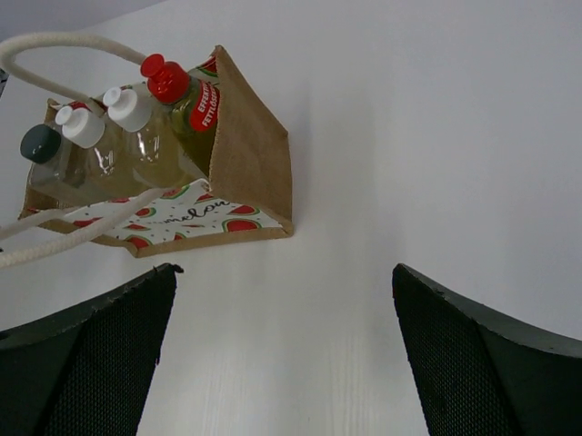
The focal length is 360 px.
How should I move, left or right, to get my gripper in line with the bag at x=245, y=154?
left
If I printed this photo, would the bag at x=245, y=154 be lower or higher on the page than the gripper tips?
higher
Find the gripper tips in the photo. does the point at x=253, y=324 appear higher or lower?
lower
